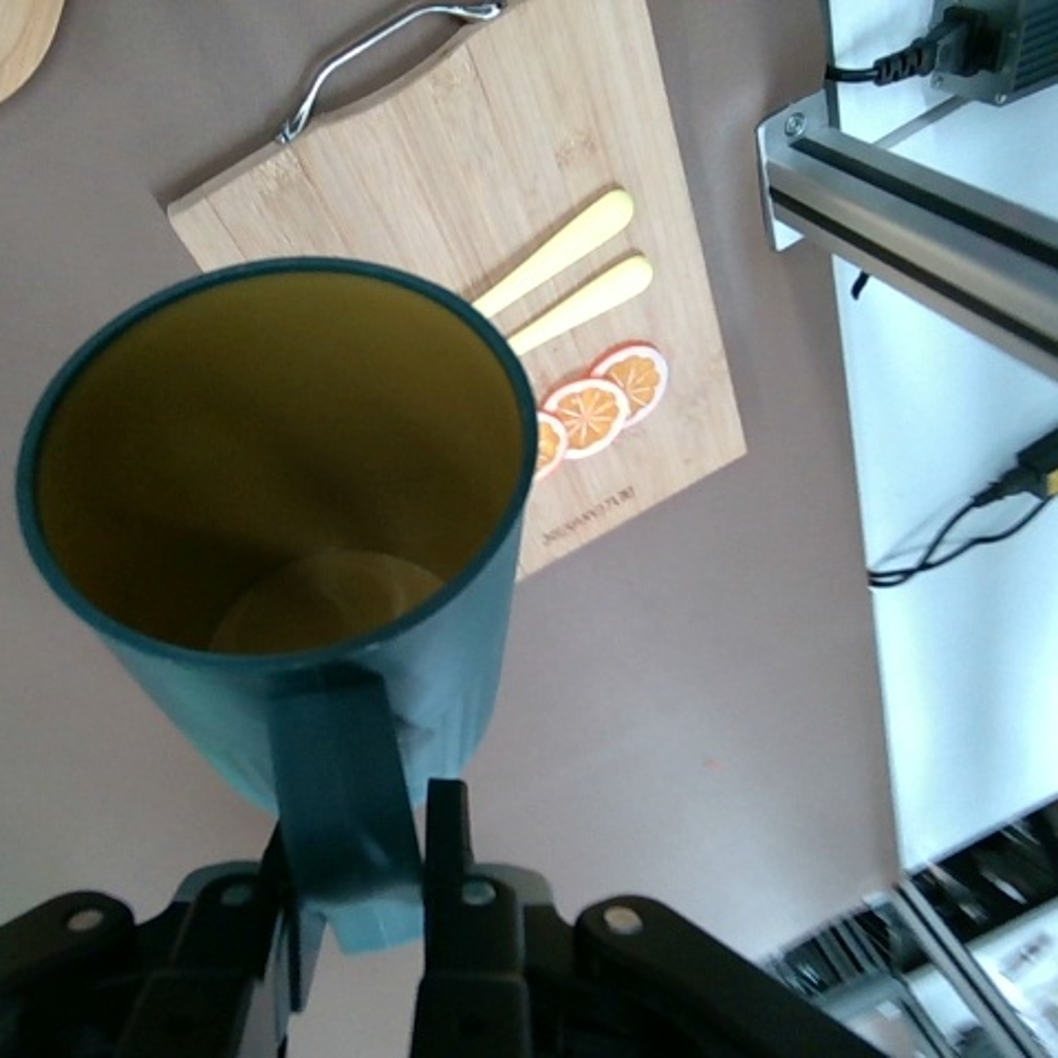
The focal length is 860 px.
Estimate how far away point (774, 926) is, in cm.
123.3
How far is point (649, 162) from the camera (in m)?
0.434
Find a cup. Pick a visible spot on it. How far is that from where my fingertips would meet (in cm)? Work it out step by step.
Where the fingertips would meet: pixel (376, 861), depth ≈ 16.4 cm
Cup: pixel (274, 472), depth ≈ 18.4 cm
Ahead = object depth - fingertip depth = 18.4 - 16.4 = 2.0 cm
Right of the fingertips ≈ -2.3 cm
Down from the fingertips ≈ -7.6 cm
Distance = √(ahead² + right² + down²) = √(2.0² + (-2.3)² + (-7.6)²) = 8.2 cm
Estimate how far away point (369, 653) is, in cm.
11.0
